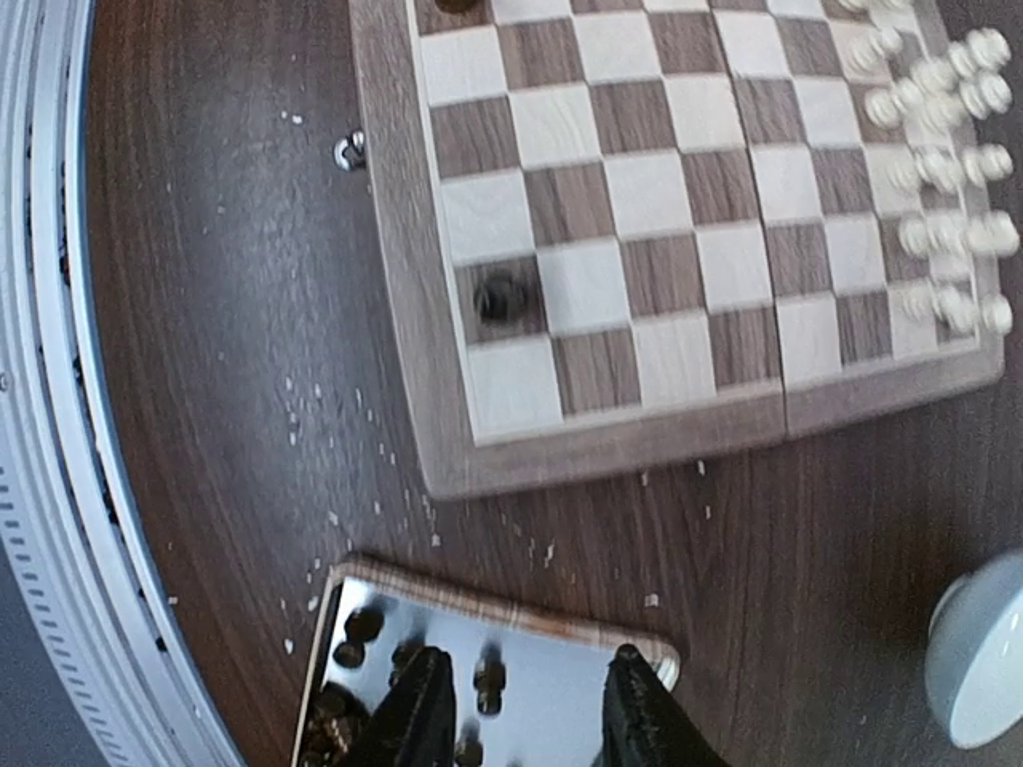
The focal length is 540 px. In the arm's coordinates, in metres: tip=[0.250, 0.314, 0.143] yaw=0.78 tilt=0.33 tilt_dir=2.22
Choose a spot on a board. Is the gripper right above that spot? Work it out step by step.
Board: pixel (662, 163)
Spot straight below the gripper: (512, 481)
Error right in the picture ~ 0.057 m
Error up in the picture ~ 0.123 m
Picture right, in the arm's axes = (cos(yaw), sin(yaw)) = (cos(0.78), sin(0.78)) = (0.711, 0.703)
Picture up, in the arm's axes = (-sin(yaw), cos(yaw)) = (-0.703, 0.711)
Move = error right * picture right + error up * picture up = 0.057 * (0.711, 0.703) + 0.123 * (-0.703, 0.711) = (-0.046, 0.128) m
New position = tip + move = (0.250, 0.314) + (-0.046, 0.128) = (0.204, 0.442) m
Distance to move = sqrt((-0.046)**2 + 0.128**2) = 0.136 m
Lined up (within 0.02 m)? 0.136 >= 0.02, so no
